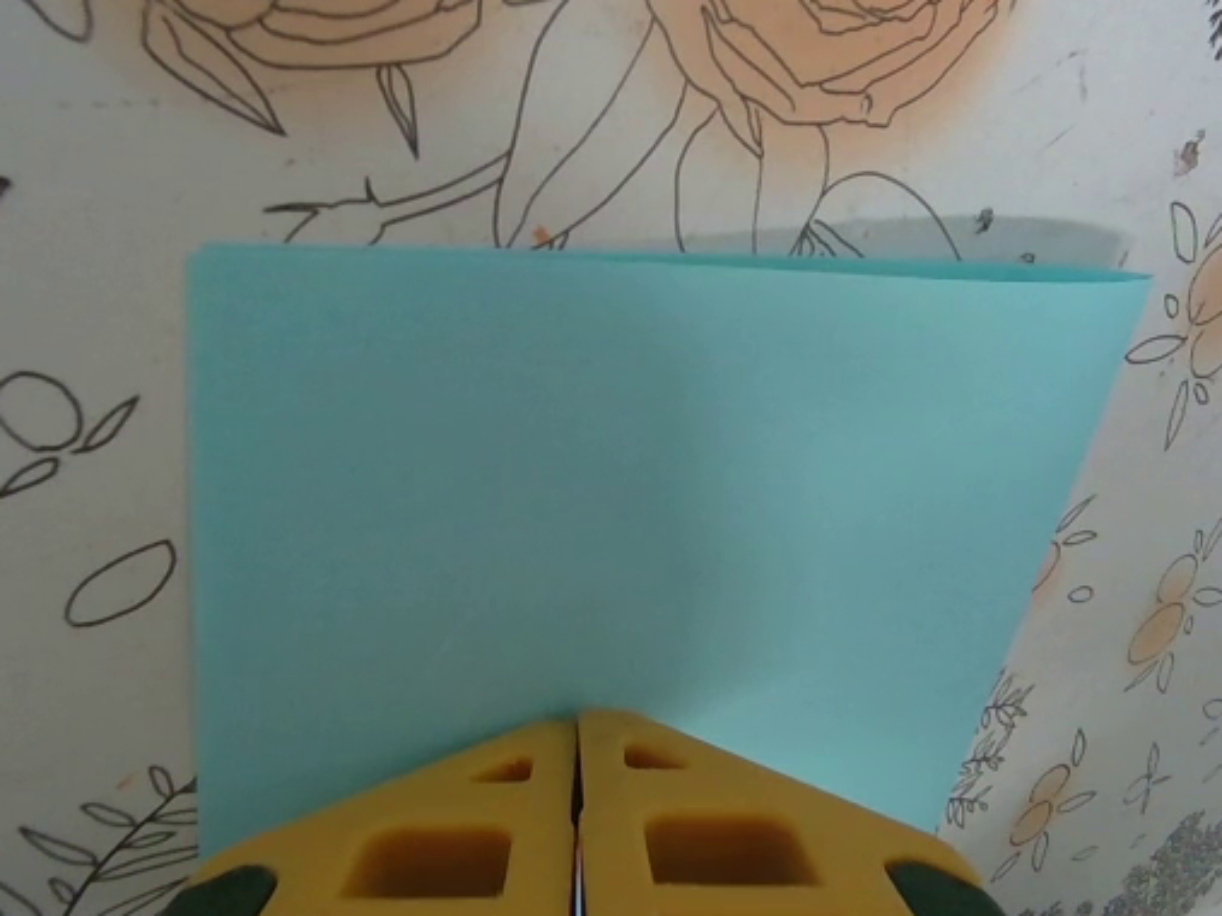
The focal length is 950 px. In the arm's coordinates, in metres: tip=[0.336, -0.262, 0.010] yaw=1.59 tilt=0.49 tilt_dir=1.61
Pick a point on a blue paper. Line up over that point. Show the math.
Blue paper: at (743, 502)
Going straight down, the gripper lands at: (573, 754)
Error right in the picture ≈ 0.016 m
Error up in the picture ≈ 0.026 m
Picture right, in the arm's axes = (cos(yaw), sin(yaw)) = (cos(1.59), sin(1.59)) = (-0.019, 1.000)
Picture up, in the arm's axes = (-sin(yaw), cos(yaw)) = (-1.000, -0.019)
Move = error right × picture right + error up × picture up = 0.016 × (-0.019, 1.000) + 0.026 × (-1.000, -0.019) = (-0.026, 0.016) m
Goal = tip + move = (0.336, -0.262) + (-0.026, 0.016) = (0.310, -0.246) m
Length of the move = √((-0.026)² + 0.016²) = 0.031 m
Lined up already (within 0.02 m)? 0.031 ≥ 0.02, so no
